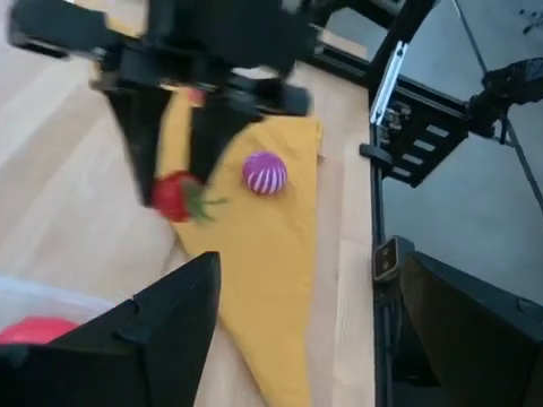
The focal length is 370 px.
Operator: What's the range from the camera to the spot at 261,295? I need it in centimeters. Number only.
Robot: 36.8
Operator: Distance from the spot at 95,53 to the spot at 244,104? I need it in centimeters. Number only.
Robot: 9.4
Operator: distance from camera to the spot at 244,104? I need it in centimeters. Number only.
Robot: 24.2
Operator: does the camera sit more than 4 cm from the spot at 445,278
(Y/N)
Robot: Y
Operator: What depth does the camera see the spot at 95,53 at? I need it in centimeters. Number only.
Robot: 17.7
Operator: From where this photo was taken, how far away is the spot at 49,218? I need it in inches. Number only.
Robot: 14.0
